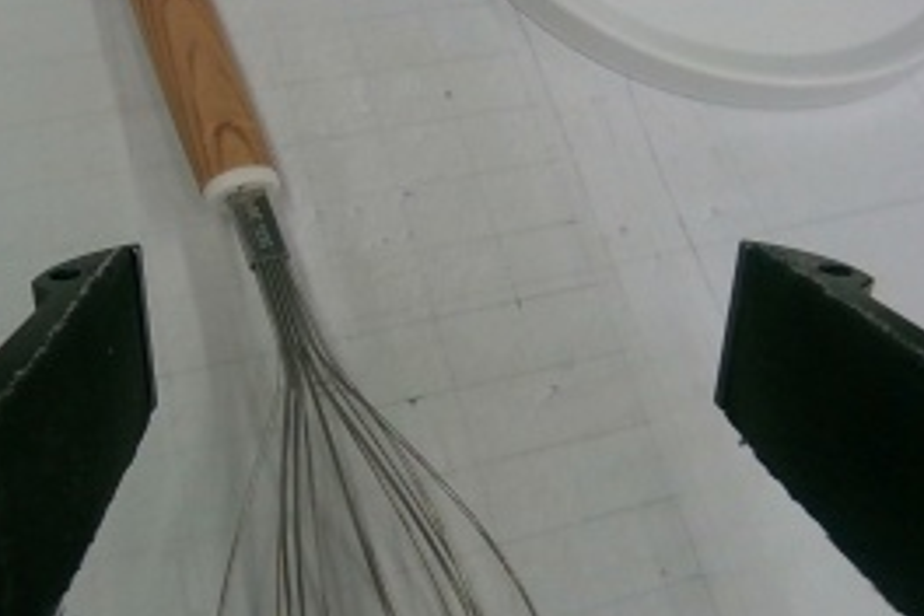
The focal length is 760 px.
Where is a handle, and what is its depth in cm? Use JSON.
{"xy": [201, 75], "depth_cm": 19.5}
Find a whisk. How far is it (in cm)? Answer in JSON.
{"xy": [386, 575], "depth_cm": 17.5}
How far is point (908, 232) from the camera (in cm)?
22.5
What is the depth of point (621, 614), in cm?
17.7
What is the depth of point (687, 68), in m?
0.227
